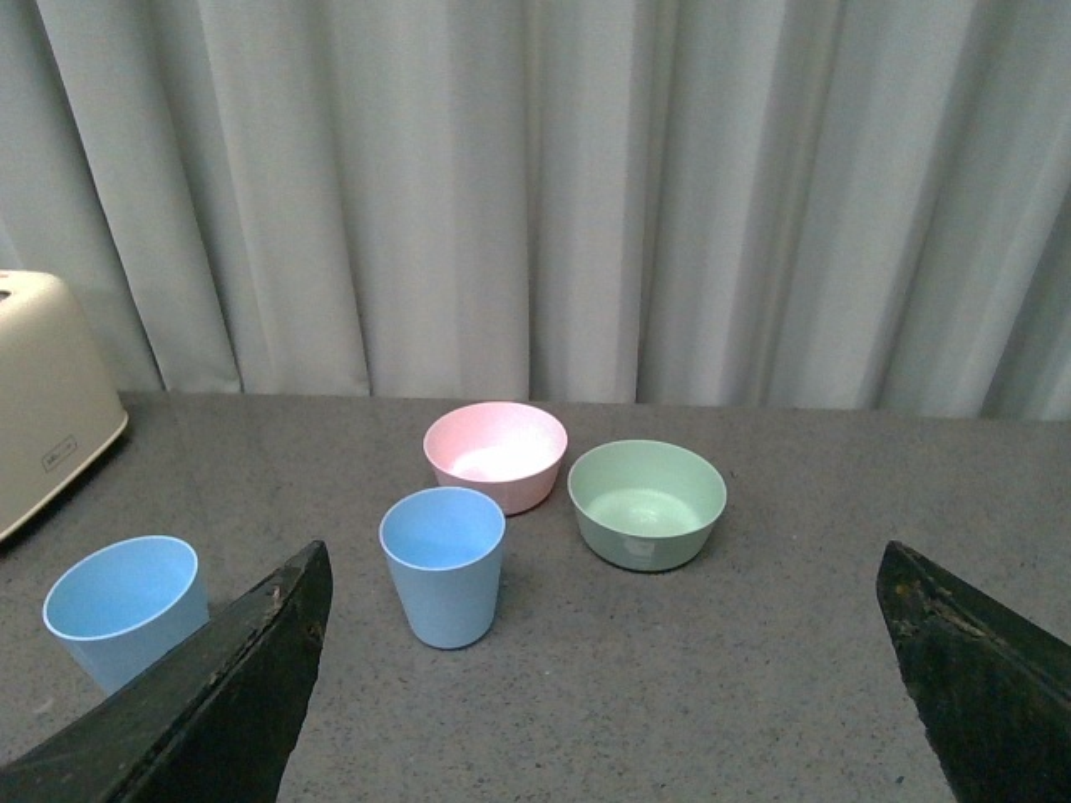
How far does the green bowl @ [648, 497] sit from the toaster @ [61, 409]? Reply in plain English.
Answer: About 0.495 meters, straight-line.
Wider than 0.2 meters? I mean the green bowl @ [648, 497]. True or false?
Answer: false
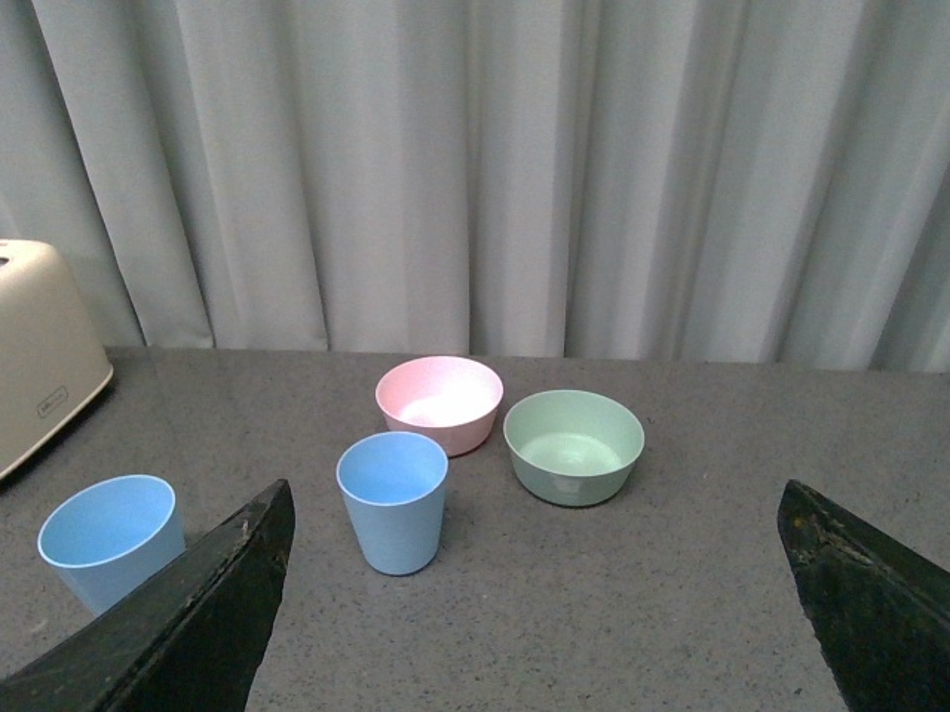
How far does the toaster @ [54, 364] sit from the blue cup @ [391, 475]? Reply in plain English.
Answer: About 0.357 meters, straight-line.
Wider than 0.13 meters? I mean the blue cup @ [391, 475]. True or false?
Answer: false
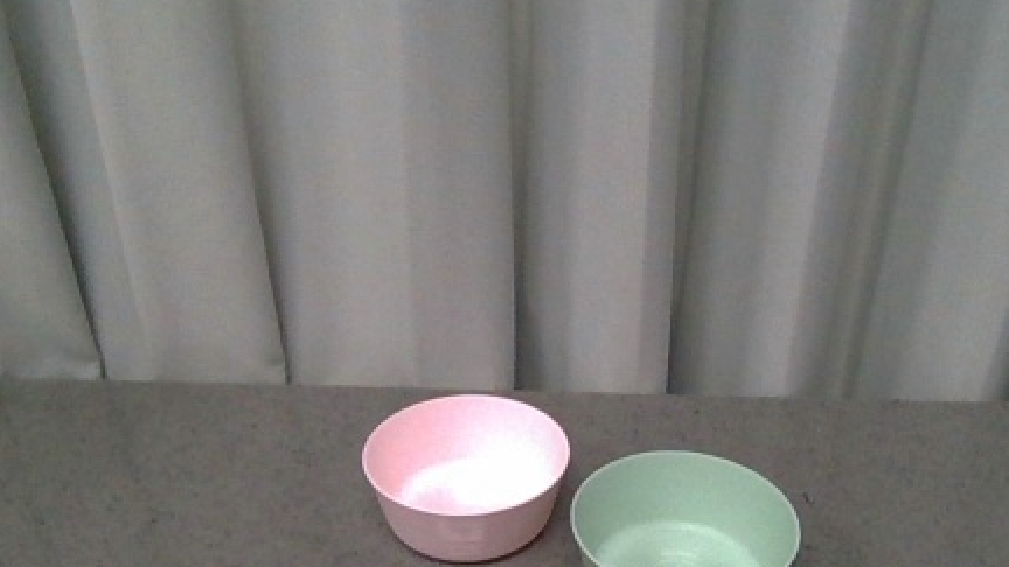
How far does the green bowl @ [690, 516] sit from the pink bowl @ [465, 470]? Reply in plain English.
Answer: About 0.144 meters, straight-line.
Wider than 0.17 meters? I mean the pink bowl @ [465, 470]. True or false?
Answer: false
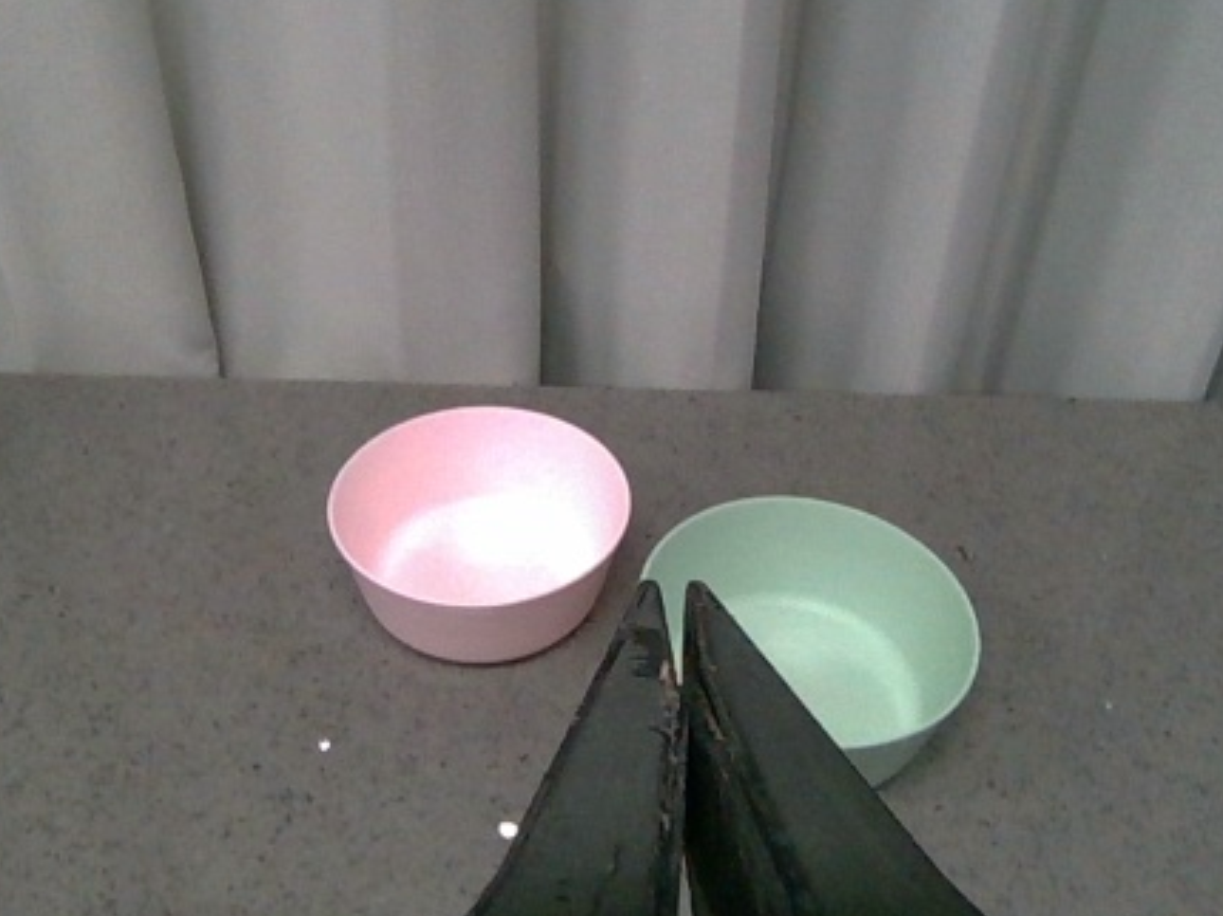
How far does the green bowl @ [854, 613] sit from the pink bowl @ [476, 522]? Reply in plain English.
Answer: About 0.163 meters, straight-line.
